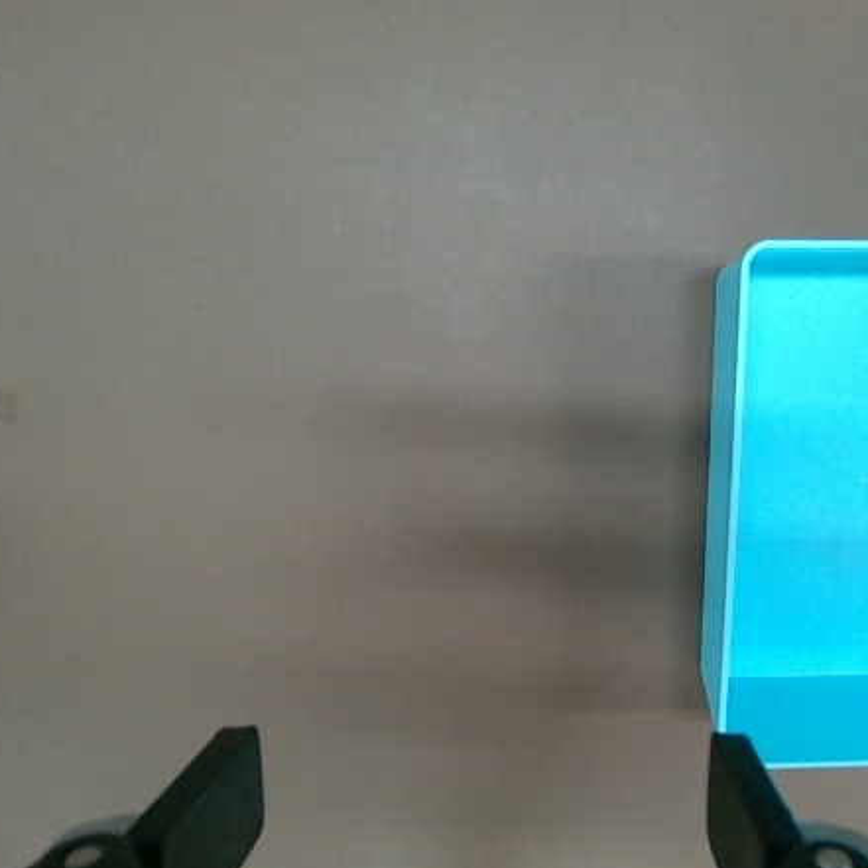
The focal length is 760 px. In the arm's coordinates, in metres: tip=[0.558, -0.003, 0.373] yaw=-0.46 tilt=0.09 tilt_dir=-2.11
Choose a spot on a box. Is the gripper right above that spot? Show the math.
Box: pixel (719, 495)
Going straight down, the gripper lands at: (524, 449)
Gap right in the picture ≈ 0.125 m
Gap up in the picture ≈ -0.022 m
Picture right, in the arm's axes = (cos(yaw), sin(yaw)) = (cos(-0.46), sin(-0.46)) = (0.896, -0.444)
Picture up, in the arm's axes = (-sin(yaw), cos(yaw)) = (0.444, 0.896)
Move = gap right × picture right + gap up × picture up = 0.125 × (0.896, -0.444) + (-0.022) × (0.444, 0.896) = (0.102, -0.075) m
Target = tip + move = (0.558, -0.003) + (0.102, -0.075) = (0.660, -0.078) m
Length of the move = √(0.102² + (-0.075)²) = 0.127 m
Lined up (within 0.02 m)? 0.127 ≥ 0.02, so no
